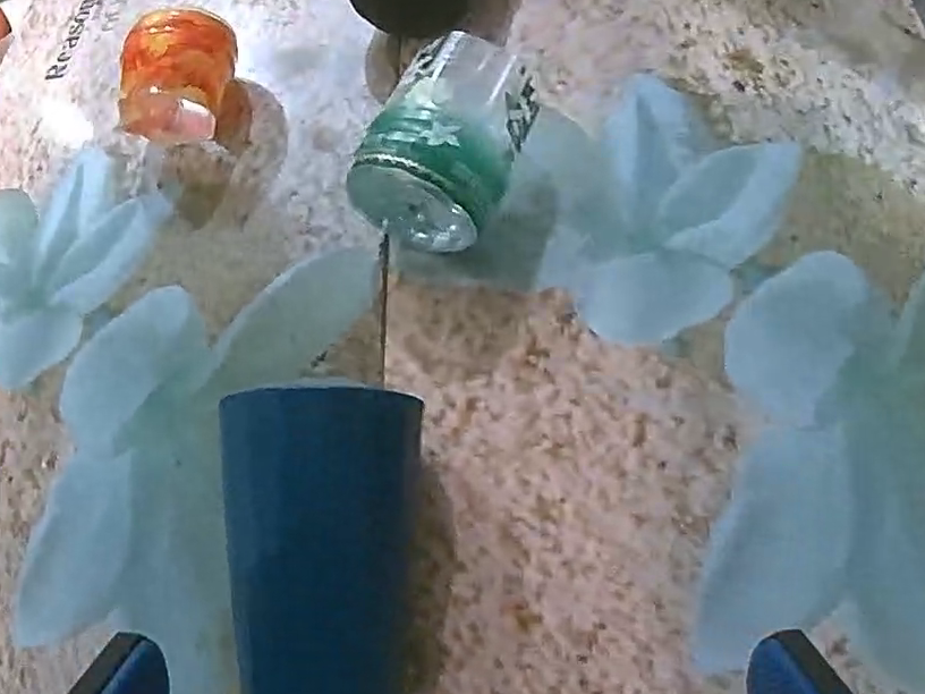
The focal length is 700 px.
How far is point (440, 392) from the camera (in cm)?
29.2
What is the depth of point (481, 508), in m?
0.279
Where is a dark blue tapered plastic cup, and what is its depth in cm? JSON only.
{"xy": [323, 559], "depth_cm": 21.8}
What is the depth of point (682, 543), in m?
0.266
